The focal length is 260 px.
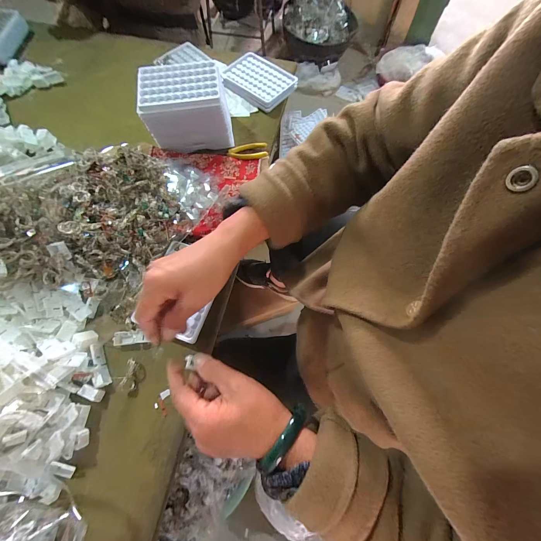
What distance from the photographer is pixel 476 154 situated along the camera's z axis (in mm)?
169

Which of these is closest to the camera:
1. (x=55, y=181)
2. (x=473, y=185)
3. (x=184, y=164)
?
(x=473, y=185)

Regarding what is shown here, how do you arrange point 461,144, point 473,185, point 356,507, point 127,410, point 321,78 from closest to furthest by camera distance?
point 473,185
point 461,144
point 356,507
point 127,410
point 321,78

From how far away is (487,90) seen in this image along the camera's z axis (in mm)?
155

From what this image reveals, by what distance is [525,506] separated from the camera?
12.6 cm

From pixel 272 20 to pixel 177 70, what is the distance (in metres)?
1.774

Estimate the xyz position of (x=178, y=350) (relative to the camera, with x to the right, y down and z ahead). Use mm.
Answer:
(-126, 109, 358)

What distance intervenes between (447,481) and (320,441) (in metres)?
0.107

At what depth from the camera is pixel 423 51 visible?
139.6 centimetres

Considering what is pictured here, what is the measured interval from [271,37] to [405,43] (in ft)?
2.748

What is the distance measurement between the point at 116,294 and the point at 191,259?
0.193 m

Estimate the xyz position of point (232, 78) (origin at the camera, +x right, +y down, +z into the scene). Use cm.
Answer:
(-7.4, -37.5, 51.1)

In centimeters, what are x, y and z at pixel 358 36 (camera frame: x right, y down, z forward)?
(50.7, -135.4, 151.3)

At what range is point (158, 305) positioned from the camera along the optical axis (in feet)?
0.865

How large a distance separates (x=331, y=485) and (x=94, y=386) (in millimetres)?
294

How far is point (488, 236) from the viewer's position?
0.132 meters

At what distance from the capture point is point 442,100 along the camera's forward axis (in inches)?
8.51

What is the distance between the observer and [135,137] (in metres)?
0.508

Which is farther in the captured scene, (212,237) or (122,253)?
(122,253)

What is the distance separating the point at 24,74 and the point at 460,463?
2.828ft

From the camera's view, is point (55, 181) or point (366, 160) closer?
point (366, 160)

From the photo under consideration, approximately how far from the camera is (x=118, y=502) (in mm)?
298

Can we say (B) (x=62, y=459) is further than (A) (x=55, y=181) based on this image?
No
